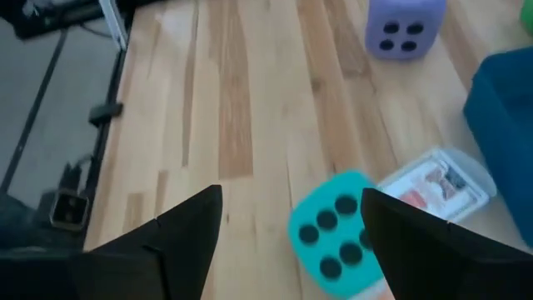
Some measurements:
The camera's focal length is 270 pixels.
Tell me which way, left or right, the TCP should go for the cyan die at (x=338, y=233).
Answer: right
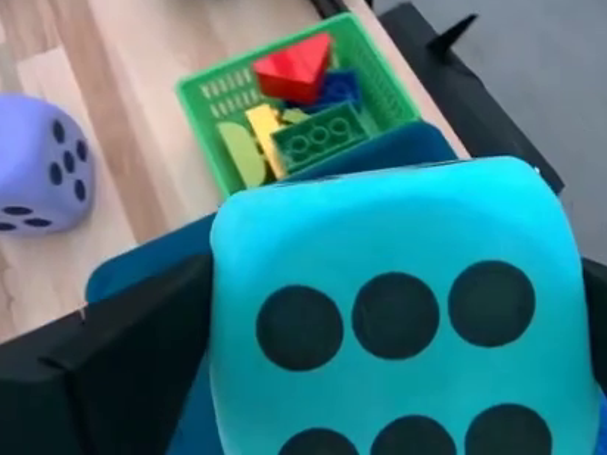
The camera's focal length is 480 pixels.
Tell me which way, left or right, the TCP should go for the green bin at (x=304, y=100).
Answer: left
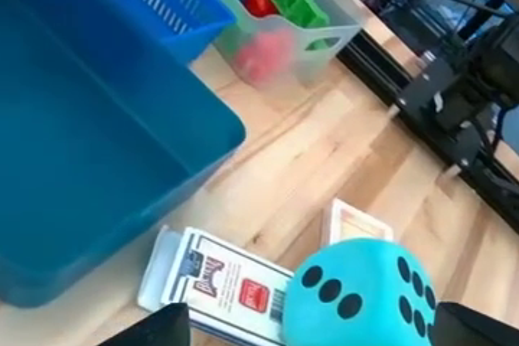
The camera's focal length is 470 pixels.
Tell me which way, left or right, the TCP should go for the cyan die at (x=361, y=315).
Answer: right
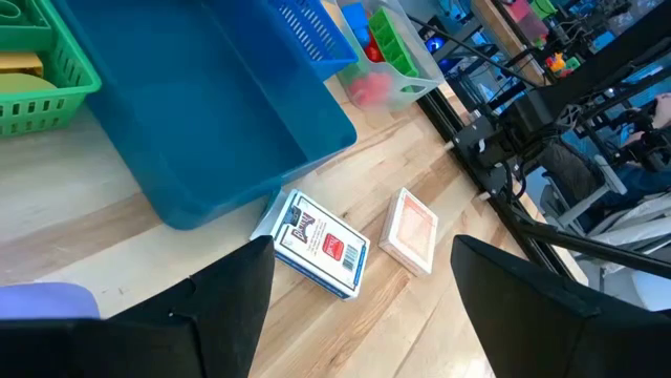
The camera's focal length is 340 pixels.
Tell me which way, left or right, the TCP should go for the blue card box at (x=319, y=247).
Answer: left
